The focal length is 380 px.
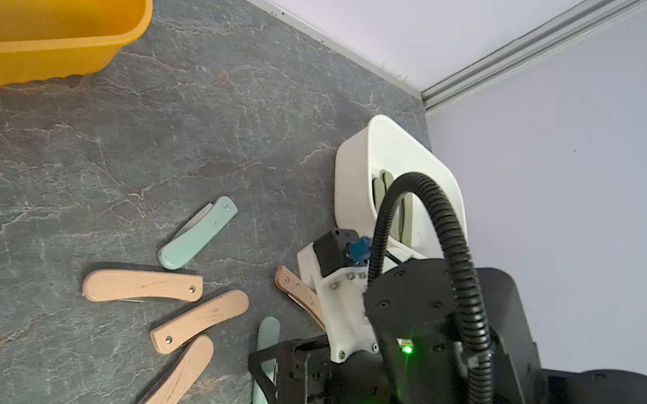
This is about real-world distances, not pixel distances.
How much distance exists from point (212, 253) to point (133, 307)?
91mm

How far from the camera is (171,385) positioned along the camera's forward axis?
0.895ft

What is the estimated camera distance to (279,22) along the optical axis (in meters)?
0.530

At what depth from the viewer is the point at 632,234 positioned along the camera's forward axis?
664 millimetres

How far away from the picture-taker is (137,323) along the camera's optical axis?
0.900 feet

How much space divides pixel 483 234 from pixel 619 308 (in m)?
0.211

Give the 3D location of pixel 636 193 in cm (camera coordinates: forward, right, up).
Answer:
(67.0, 44.5, 0.4)

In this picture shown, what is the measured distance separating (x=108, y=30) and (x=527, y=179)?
2.268ft

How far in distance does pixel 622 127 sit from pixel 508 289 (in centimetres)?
62.6

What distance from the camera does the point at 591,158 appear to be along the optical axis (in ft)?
2.331

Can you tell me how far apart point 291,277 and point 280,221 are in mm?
62

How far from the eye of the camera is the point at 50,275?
237 millimetres

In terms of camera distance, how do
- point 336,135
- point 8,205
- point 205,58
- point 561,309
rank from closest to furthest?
point 8,205 → point 205,58 → point 336,135 → point 561,309

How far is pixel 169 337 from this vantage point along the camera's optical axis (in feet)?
0.935

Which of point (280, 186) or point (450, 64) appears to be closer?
point (280, 186)

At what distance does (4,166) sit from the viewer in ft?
0.773

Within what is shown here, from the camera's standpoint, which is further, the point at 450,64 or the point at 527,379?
the point at 450,64

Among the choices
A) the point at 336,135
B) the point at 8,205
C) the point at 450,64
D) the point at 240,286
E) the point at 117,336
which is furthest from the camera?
the point at 450,64

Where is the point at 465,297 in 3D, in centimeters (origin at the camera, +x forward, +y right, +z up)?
(15.9, 5.2, -3.5)

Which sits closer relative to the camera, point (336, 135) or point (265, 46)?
point (265, 46)

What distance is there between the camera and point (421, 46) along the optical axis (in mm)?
733

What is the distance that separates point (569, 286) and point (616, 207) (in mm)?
128

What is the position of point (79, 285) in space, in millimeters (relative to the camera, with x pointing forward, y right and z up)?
(250, -179, -56)
